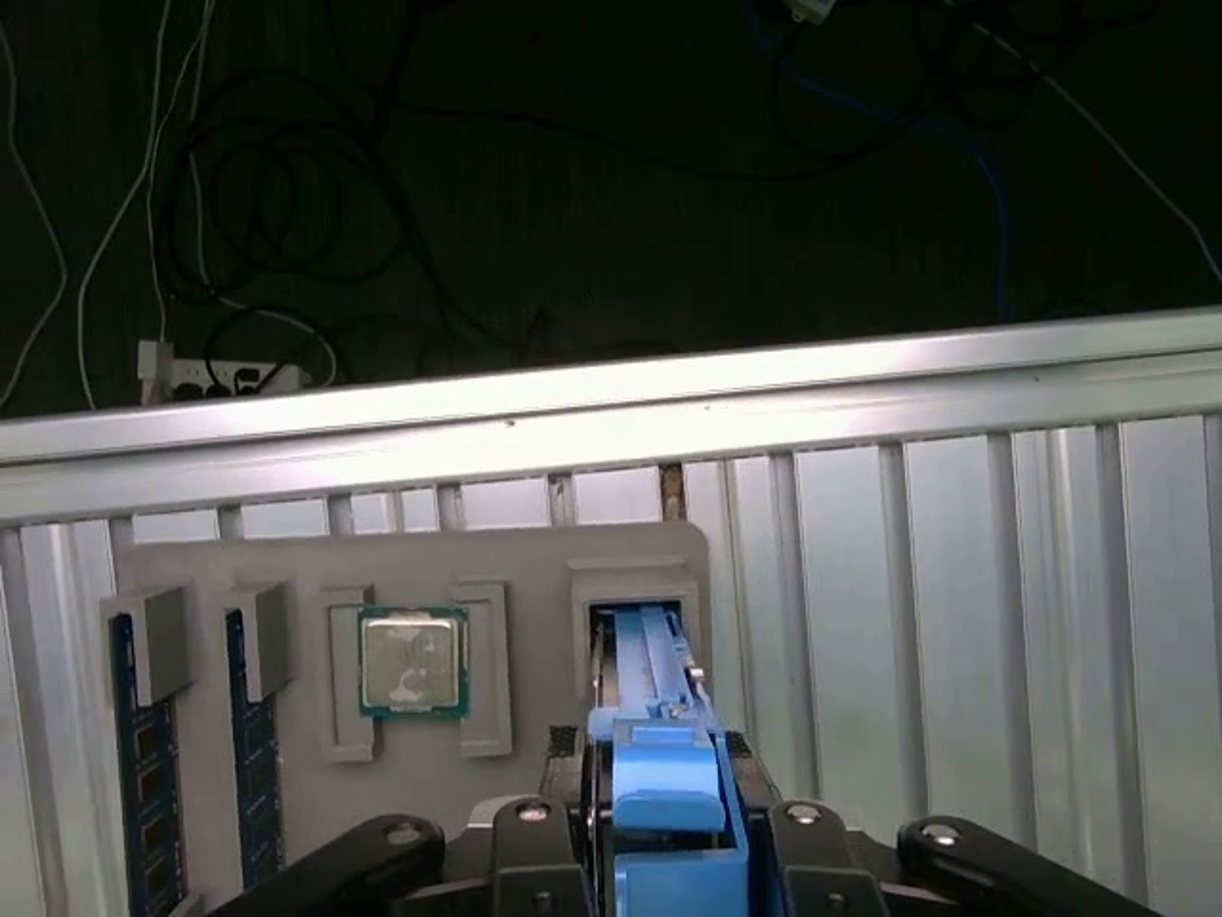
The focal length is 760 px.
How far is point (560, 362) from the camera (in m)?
1.095
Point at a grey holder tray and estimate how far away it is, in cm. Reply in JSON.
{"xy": [533, 574], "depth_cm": 26.4}
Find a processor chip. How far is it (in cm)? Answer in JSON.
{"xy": [415, 665], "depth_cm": 25.2}
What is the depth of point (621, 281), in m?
1.093
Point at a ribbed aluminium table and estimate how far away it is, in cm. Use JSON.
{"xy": [953, 574], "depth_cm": 27.5}
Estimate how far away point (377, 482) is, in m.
0.270
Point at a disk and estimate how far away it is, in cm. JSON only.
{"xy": [655, 736], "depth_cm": 12.7}
